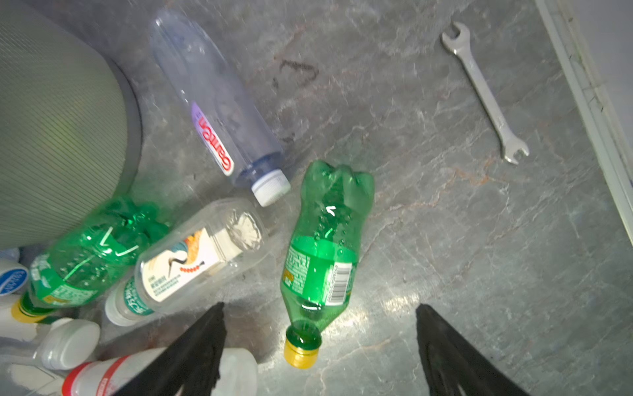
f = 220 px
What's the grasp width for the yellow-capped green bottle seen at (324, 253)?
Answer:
It measures about 5.7 cm.
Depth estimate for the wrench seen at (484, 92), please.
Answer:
About 21.1 cm.
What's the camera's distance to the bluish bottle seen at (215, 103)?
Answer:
About 18.7 cm from the camera.
